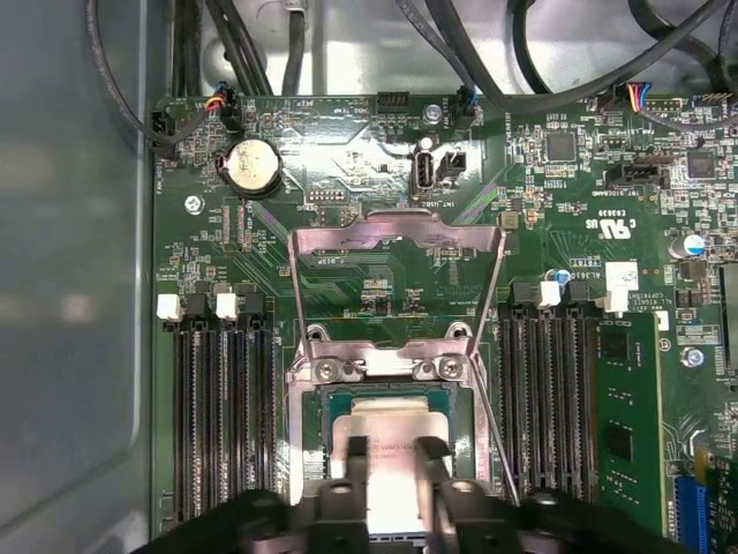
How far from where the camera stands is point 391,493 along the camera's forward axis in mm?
165

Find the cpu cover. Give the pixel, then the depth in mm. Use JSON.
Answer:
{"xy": [347, 239], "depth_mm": 177}

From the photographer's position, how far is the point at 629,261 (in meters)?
0.182

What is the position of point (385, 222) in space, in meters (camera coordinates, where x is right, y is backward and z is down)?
(0.007, -0.176, -0.023)

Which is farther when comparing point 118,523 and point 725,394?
point 725,394

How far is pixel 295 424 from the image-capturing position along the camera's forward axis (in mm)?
172

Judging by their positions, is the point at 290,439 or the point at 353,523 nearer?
the point at 353,523

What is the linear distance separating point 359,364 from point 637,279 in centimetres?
11.6

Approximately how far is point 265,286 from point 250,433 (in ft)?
0.183

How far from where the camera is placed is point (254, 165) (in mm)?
174

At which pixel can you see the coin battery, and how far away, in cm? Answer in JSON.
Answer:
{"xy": [250, 167], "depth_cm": 17.4}

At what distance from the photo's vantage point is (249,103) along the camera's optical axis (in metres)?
0.182

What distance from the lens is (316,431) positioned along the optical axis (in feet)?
0.564

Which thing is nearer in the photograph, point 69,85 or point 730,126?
point 69,85

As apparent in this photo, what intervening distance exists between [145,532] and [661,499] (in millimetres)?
180

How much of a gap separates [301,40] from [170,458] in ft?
0.591

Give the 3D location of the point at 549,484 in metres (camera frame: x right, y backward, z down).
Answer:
(0.070, -0.173, 0.077)

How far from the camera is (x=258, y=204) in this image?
0.179 metres

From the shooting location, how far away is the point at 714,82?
0.188 meters
